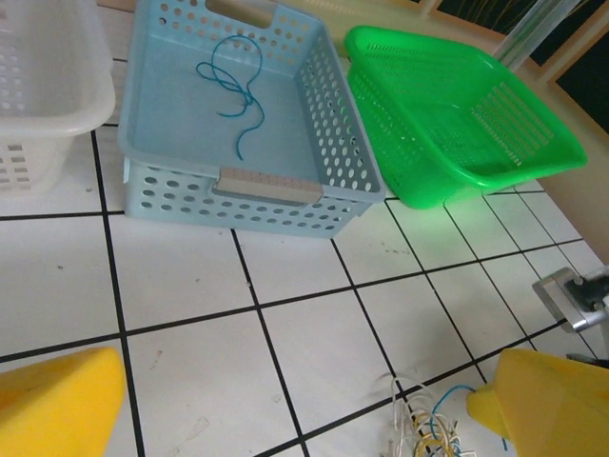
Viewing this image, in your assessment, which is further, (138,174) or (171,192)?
(171,192)

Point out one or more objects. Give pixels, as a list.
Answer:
- blue basket (343, 182)

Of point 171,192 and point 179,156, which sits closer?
point 171,192

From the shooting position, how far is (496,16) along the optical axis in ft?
2.216

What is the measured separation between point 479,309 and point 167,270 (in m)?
0.325

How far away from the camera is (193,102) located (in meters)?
0.402

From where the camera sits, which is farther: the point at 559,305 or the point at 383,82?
the point at 383,82

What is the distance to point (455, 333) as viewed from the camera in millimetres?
375

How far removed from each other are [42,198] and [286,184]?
7.23 inches

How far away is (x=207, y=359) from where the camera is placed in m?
0.264

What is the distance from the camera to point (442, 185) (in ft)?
1.318

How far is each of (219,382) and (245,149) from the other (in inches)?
9.21

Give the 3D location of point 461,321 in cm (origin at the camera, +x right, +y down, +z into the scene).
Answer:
(16.4, 9.4, 38.9)

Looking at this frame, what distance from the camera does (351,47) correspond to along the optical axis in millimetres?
433

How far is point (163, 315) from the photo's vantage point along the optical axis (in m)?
0.268

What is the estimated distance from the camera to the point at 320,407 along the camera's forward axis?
0.907 feet

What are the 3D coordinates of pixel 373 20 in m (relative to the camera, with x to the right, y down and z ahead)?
(0.111, -0.330, 0.587)

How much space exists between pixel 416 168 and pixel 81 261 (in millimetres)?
330
